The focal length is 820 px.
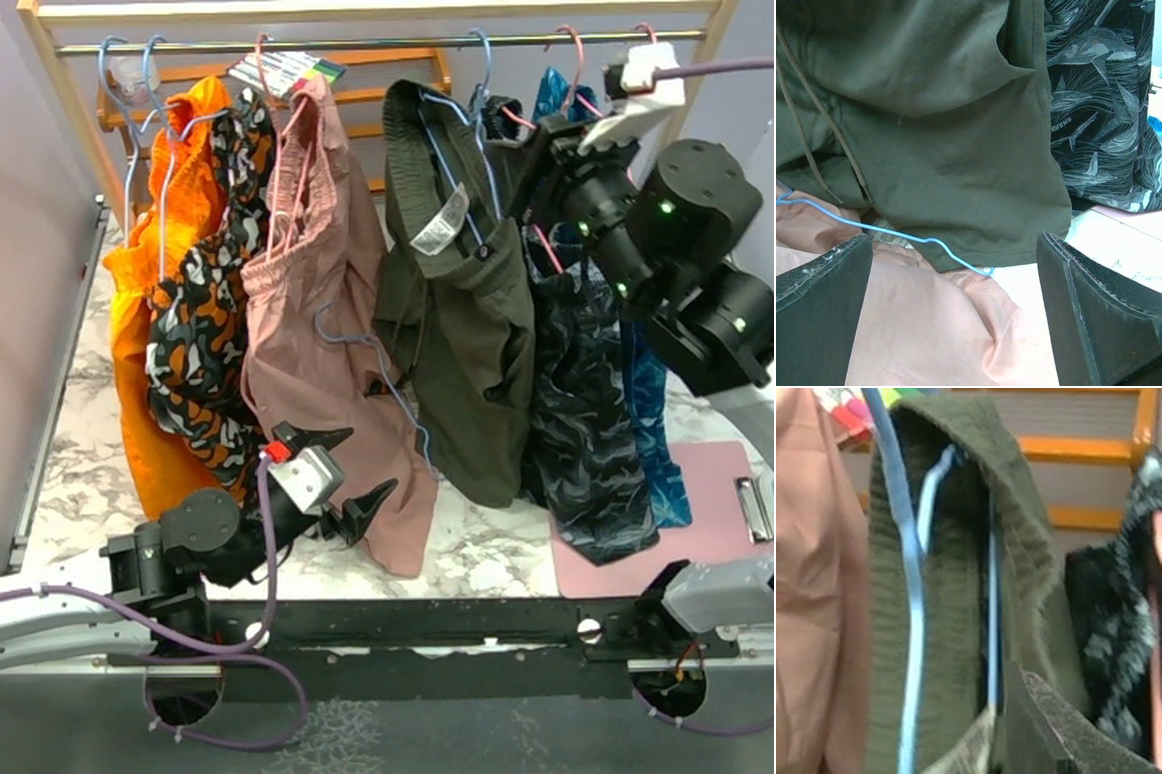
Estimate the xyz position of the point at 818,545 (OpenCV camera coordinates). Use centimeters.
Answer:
(-8.4, -2.0, 45.0)

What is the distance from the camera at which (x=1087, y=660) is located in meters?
0.357

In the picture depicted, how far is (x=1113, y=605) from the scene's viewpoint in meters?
0.346

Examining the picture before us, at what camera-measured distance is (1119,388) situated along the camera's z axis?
591 mm

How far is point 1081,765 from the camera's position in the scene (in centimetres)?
9.7

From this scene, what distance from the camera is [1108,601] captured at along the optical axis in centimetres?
35.5

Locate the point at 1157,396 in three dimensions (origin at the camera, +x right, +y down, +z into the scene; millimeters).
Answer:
(129, -128, 575)

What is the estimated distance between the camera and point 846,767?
511mm

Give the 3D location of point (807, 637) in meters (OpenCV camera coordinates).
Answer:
(-0.094, 0.033, 0.467)

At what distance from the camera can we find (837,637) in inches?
19.12

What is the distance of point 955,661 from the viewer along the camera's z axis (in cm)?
30.5

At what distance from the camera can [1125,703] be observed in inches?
12.42
